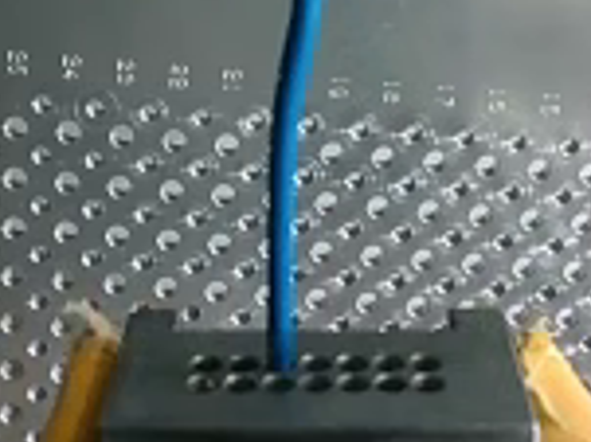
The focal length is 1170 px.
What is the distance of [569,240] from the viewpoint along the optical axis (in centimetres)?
45.8

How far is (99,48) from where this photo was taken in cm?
43.4

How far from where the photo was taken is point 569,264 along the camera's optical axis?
1.516ft

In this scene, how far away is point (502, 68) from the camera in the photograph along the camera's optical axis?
43.7 cm

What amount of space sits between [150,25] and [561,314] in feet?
0.644

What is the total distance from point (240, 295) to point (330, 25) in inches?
4.43

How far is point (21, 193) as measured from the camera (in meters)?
0.451

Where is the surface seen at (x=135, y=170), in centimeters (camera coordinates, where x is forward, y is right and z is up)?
(44.9, -6.1, 1.9)

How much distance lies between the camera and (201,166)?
1.481ft

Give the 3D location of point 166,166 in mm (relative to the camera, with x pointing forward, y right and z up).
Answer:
(449, -49, 21)

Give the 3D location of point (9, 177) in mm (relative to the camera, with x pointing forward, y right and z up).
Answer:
(452, -110, 17)

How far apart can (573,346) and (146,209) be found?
17.9 centimetres

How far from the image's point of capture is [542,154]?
0.447 m

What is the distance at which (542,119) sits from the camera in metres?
0.443

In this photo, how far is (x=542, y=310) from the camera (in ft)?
1.536
